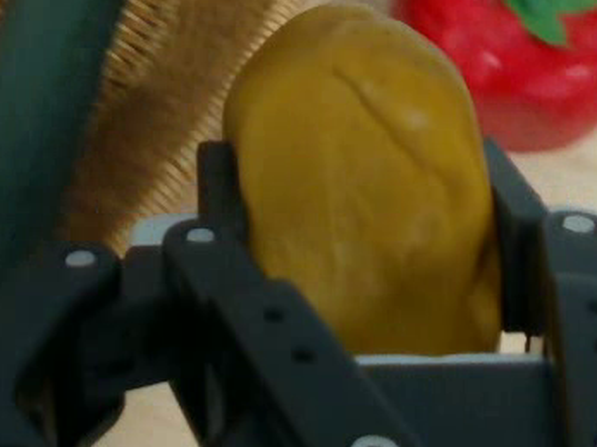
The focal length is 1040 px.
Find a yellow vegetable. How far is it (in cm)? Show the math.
Pixel: (350, 126)
Endpoints: (248, 208), (483, 163)
Size in pixels = sqrt((483 - 248)^2 + (208 - 163)^2) = 239 px
True size ≈ 3.7 cm
Distance from the camera = focal length * true size / size in pixels = 1040 * 3.7 / 239 = 16.1 cm
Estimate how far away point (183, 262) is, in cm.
13.8
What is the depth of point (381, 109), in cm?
16.5
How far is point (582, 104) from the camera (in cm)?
31.2
